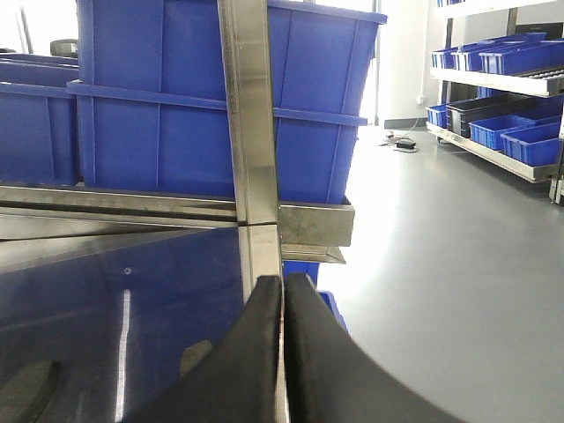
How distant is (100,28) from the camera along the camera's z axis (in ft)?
2.16

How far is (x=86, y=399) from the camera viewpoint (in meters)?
0.35

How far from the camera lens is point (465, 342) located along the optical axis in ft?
5.33

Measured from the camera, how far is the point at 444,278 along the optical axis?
6.760 ft

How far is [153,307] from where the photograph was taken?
18.50 inches

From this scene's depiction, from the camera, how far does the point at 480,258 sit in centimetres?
221.4

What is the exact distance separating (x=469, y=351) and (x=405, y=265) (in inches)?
25.01

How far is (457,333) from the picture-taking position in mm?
1676

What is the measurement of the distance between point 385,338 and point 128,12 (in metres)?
1.43

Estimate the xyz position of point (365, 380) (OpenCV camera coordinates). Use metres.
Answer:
(0.013, 0.029, 0.071)

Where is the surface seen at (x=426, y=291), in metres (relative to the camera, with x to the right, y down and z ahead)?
(0.630, 0.409, 1.957)

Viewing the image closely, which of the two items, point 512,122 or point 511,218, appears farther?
point 512,122

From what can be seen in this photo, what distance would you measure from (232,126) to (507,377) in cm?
134.1

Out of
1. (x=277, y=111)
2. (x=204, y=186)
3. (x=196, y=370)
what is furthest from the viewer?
(x=204, y=186)

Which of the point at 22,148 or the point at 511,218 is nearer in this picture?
the point at 22,148

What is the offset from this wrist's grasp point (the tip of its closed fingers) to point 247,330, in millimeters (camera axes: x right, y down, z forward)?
(-7, -4, -33)

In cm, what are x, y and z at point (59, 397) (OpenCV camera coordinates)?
(-17.8, 15.8, 35.1)

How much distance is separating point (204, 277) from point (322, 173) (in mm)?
314

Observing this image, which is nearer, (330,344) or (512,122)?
(330,344)

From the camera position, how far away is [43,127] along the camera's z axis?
0.74 meters

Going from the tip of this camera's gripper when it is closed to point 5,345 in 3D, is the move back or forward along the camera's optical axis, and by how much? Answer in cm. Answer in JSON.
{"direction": "forward", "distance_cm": 29.8}

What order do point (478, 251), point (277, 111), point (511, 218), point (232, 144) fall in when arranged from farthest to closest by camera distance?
1. point (511, 218)
2. point (478, 251)
3. point (277, 111)
4. point (232, 144)

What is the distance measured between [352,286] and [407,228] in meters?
0.74

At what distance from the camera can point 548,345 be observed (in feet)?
5.20

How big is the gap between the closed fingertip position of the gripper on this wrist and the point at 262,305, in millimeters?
24

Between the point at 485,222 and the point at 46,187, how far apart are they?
8.173ft

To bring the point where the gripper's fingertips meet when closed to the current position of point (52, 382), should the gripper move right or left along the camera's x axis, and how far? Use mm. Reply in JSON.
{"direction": "left", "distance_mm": 187}
